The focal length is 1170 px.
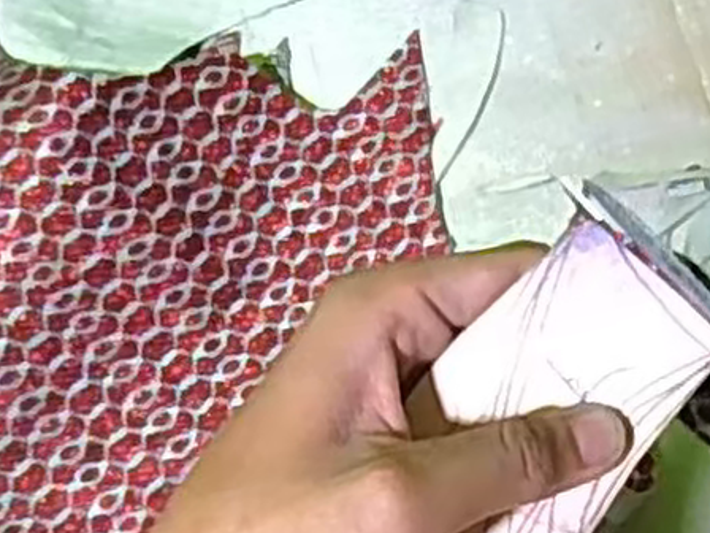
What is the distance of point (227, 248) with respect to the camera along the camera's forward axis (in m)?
0.678

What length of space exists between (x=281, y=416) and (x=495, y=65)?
45.8 centimetres

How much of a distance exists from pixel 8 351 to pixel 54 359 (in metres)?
0.023

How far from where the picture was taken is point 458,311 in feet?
0.935

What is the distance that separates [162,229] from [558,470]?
432 millimetres

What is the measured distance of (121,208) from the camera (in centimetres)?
65.8

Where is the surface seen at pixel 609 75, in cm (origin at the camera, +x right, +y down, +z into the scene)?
(15.1, -11.4, 68.0)

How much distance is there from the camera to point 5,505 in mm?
650

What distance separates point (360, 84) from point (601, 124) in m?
0.146

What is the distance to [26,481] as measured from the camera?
0.654 metres

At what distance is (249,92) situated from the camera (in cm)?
69.2

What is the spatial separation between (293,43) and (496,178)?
0.489 feet

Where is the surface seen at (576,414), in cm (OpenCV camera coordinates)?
(5.3, 3.5, 27.5)

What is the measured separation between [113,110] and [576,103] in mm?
262

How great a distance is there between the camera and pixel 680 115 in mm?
668

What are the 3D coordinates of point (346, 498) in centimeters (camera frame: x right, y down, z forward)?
(-0.1, 4.9, 25.0)

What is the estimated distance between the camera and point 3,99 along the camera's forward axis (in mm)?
654

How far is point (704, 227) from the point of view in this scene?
0.650 meters
